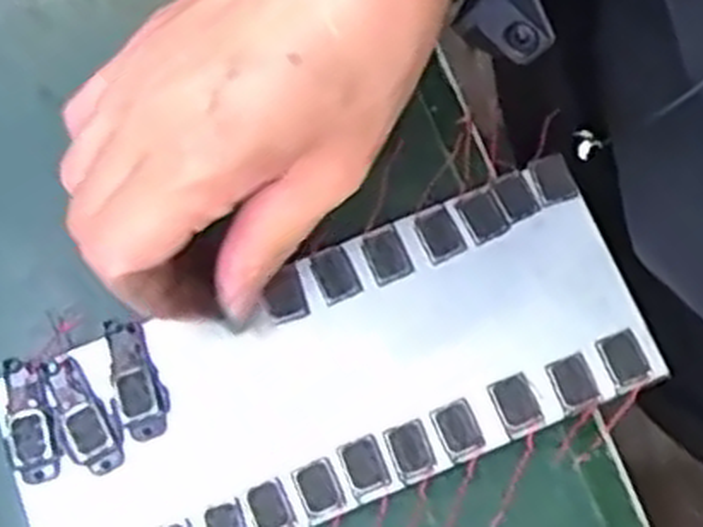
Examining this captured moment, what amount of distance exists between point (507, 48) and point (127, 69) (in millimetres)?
120

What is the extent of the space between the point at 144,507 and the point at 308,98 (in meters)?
0.14

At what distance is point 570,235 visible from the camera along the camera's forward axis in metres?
0.33

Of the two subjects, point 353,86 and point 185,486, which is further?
point 185,486

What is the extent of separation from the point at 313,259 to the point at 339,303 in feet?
0.06

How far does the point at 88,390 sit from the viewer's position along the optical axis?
0.32 metres

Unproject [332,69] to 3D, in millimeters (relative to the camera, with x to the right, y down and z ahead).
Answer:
(-5, -52, 264)

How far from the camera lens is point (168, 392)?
1.044 ft

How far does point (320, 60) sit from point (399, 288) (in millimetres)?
89

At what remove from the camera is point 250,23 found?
0.879 ft

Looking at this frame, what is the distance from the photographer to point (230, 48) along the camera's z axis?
265mm

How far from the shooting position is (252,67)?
26.1cm

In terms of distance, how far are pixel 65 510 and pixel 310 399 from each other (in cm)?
8.2

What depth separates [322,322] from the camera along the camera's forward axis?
32.1 cm

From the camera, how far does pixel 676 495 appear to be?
420 millimetres

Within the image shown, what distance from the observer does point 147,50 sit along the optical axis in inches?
11.01

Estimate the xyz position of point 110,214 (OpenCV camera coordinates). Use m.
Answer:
(-0.066, -0.013, 0.274)

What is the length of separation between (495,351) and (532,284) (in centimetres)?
2.6

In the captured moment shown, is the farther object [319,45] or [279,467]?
[279,467]

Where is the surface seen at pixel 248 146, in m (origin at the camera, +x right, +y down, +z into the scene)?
(-0.027, -0.030, 0.259)
